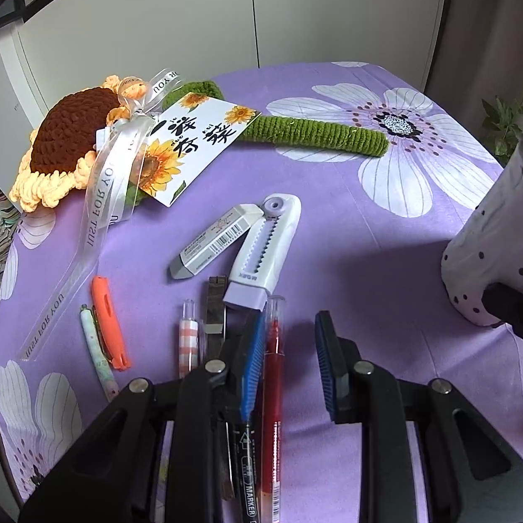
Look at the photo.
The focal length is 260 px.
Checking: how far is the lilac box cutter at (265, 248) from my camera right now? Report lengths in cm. Close to 14.2 cm.
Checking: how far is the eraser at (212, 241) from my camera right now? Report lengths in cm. Close to 14.1 cm.
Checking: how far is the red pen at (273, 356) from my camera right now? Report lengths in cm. Close to 11.8 cm.
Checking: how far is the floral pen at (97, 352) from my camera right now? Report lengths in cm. Close to 11.3 cm.
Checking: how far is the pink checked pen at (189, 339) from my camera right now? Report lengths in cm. Close to 11.8 cm.
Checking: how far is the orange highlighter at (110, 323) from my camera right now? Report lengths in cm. Close to 12.3 cm.
